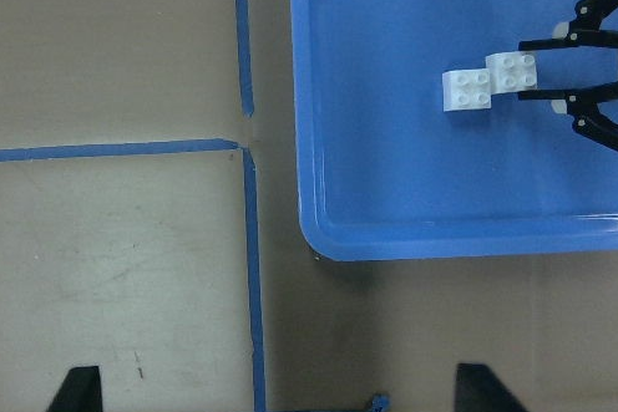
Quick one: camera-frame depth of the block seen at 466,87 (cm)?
46.4 centimeters
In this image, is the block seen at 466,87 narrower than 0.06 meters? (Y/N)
Y
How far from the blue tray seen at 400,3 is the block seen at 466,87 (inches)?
3.5 inches
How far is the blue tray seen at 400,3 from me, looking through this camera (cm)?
48.3 centimeters
